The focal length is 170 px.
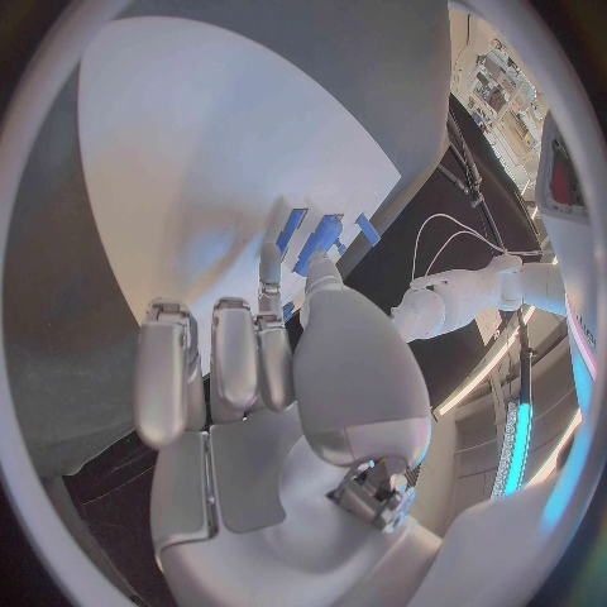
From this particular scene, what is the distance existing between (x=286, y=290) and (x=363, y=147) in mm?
200

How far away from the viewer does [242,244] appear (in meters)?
0.122

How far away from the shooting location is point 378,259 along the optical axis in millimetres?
731

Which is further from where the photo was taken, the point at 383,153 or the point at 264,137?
the point at 383,153

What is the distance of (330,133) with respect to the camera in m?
0.091

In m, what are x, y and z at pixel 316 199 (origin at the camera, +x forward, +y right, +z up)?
(0.141, 0.017, 0.074)

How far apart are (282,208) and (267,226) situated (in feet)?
0.062

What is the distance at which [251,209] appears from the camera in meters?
0.101

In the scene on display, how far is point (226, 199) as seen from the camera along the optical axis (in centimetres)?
8.3

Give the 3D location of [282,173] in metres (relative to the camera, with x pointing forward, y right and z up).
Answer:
(0.096, -0.009, 0.065)

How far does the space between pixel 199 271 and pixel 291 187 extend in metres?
0.079

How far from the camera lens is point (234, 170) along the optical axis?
72 millimetres

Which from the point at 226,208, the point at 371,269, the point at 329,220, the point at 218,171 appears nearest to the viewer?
the point at 218,171

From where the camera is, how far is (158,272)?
8.0 centimetres

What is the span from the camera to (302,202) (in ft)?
0.400

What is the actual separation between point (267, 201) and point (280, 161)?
25mm

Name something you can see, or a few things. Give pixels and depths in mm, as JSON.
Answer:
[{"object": "board", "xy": [191, 190], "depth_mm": 64}]

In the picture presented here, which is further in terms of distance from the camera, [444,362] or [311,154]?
[444,362]
